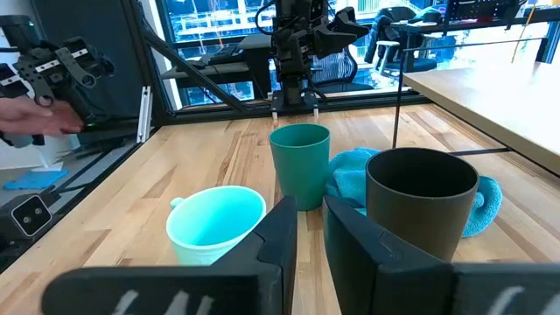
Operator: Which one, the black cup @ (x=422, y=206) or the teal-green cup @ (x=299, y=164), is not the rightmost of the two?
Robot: the teal-green cup
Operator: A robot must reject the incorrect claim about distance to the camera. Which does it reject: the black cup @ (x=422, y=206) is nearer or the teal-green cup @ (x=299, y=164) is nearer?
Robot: the teal-green cup is nearer
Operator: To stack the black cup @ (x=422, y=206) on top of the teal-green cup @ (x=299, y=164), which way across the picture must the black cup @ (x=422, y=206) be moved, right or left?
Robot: left
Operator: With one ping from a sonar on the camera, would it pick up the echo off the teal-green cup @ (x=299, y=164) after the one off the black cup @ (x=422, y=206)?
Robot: yes
